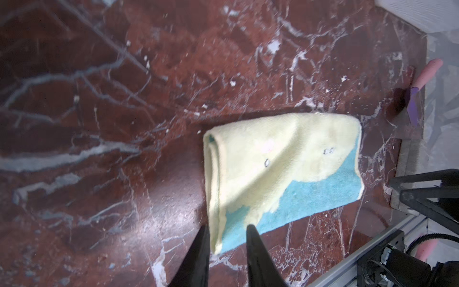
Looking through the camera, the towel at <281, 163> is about 189 millimeters away.
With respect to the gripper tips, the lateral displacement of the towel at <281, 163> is 64 millimeters to the right.
